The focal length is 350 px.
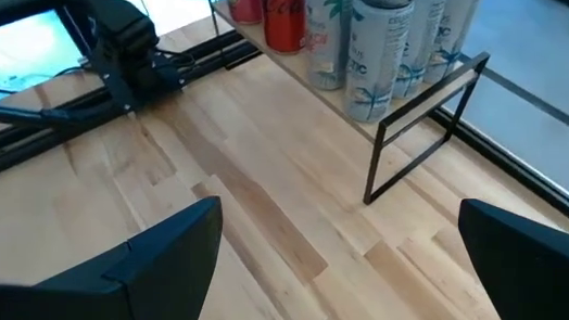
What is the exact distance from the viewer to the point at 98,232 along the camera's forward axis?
53.2 centimetres

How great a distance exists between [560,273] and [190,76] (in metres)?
0.712

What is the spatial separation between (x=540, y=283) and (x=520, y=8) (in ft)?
9.686

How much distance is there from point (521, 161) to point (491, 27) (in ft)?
6.926

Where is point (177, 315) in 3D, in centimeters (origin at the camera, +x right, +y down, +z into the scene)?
(-2.4, 3.4, 8.1)

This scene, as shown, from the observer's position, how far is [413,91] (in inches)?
17.18

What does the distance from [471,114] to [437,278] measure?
1.555 meters

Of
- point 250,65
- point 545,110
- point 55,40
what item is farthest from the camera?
point 55,40

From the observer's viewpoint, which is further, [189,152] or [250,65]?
[250,65]

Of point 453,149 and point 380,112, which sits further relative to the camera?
point 453,149

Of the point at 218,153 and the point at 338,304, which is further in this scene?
the point at 218,153

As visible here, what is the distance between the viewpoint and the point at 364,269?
469mm

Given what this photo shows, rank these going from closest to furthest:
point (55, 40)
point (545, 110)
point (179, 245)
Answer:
point (179, 245) → point (545, 110) → point (55, 40)

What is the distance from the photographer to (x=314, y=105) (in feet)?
2.152

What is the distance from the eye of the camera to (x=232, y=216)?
53.1 centimetres

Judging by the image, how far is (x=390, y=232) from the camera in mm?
496

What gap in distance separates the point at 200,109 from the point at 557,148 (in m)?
1.739

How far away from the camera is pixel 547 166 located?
152.4 centimetres

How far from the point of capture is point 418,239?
0.486m

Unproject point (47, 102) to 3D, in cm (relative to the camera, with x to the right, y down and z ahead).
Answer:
(-44.7, -11.0, 70.1)

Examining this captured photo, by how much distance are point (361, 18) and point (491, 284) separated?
0.289 meters

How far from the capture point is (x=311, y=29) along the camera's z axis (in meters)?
0.404

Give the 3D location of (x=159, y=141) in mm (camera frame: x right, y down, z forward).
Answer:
(-214, -32, 627)
